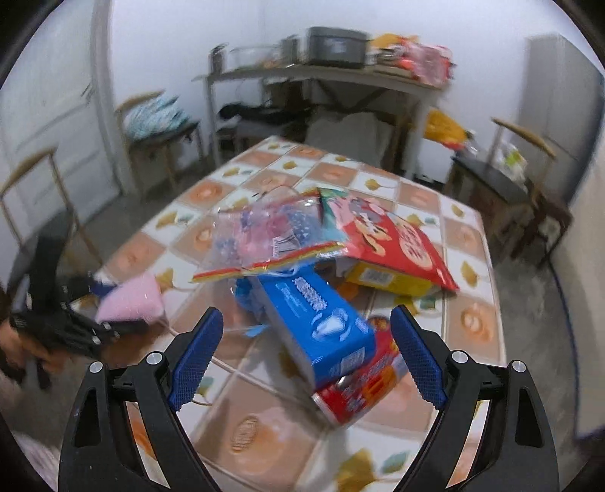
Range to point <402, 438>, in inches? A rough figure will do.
That's 6 inches.
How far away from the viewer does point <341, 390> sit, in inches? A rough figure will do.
It's roughly 6 inches from the lens.
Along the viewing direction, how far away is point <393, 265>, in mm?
Maybe 228 millimeters.
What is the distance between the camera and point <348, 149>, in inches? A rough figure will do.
About 53 inches.
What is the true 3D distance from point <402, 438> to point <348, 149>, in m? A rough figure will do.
Best guess: 1.44 meters.
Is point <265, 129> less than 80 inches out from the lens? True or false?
true
